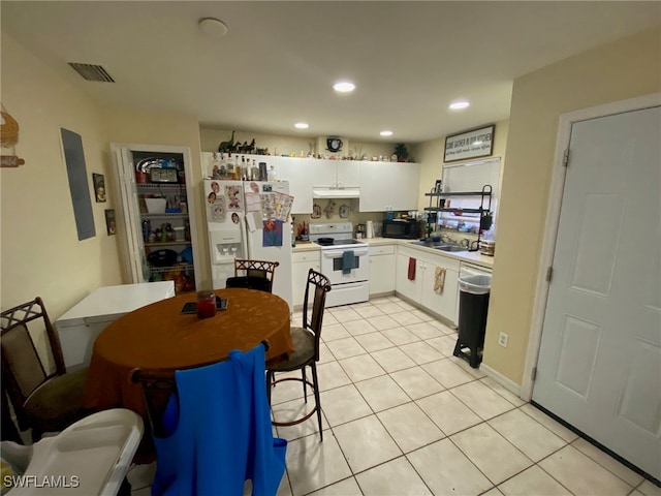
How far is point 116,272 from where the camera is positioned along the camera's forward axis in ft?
9.23

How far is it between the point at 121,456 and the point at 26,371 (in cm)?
94

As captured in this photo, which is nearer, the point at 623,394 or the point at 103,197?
the point at 623,394

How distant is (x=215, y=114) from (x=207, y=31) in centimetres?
162

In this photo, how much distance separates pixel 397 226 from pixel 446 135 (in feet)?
4.78

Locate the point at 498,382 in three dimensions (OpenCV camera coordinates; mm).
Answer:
(1436, 1153, 2385)

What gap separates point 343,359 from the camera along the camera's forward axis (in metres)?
2.73

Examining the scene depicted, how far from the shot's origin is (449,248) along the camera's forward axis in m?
3.59

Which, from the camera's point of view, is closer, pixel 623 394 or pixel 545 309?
pixel 623 394

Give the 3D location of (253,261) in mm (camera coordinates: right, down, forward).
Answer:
(-760, 138, 2752)

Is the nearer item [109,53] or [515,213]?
[109,53]

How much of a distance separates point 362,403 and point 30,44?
3116mm

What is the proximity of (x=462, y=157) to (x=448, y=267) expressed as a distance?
1.55 m

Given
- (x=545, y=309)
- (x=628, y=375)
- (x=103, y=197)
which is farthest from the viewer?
(x=103, y=197)

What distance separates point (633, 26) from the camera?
1.42 metres

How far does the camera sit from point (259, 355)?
3.94 ft

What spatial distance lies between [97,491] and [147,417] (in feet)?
1.38

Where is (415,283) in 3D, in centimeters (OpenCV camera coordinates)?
(118, 49, 385)

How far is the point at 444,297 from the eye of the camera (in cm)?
335

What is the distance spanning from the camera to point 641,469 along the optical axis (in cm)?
161

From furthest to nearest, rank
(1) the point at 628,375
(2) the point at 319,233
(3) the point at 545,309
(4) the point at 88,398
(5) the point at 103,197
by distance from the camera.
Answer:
(2) the point at 319,233
(5) the point at 103,197
(3) the point at 545,309
(1) the point at 628,375
(4) the point at 88,398

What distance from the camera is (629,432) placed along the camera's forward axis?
1.64 m

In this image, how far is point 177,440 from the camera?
111 centimetres
